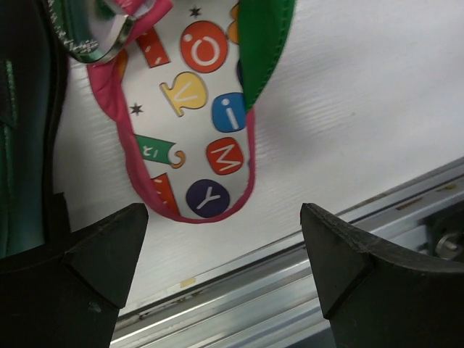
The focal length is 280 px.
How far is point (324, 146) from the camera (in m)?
0.222
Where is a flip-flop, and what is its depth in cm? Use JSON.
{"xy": [179, 92], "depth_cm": 15.3}
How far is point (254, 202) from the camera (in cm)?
22.4
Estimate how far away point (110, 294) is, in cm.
10.8
